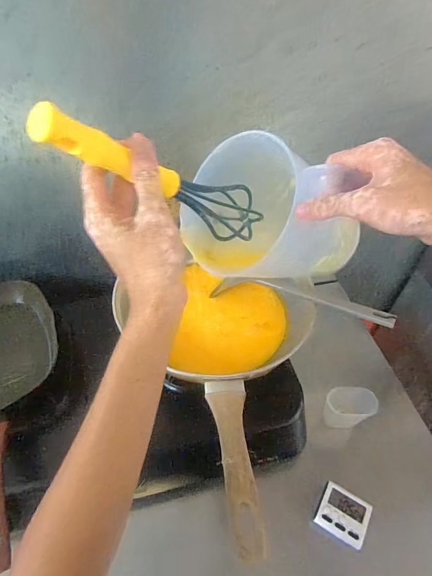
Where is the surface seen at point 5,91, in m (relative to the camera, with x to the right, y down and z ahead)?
(-0.256, -0.238, 0.437)

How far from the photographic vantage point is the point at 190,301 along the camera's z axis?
60.8 cm

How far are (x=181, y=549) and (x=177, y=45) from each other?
71.1cm

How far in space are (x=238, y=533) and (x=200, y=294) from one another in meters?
0.366

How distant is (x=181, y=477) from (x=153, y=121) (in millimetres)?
557

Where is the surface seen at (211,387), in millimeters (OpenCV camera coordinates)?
(-6, 130, 455)

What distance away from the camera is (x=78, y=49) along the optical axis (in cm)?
42.9

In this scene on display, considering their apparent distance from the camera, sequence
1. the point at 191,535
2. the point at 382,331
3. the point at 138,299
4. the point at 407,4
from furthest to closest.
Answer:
the point at 382,331 → the point at 191,535 → the point at 407,4 → the point at 138,299

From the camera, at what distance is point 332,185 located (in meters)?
0.333

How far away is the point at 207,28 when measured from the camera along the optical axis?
0.445 m

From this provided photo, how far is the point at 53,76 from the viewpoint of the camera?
1.444ft

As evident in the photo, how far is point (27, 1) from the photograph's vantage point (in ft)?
1.271

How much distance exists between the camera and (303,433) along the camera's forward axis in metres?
0.595

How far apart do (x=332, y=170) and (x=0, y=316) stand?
616mm

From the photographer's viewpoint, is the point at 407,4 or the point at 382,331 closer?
the point at 407,4

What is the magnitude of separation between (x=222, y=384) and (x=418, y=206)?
0.988 feet

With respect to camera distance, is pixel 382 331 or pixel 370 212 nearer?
pixel 370 212

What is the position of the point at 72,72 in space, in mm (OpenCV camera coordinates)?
(-176, -263, 444)

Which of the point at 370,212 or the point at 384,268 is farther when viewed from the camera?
the point at 384,268

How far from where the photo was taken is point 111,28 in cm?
42.3

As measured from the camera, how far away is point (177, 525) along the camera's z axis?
553mm

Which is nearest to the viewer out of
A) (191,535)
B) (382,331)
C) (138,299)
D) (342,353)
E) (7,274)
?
(138,299)

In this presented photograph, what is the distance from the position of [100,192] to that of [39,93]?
0.907ft
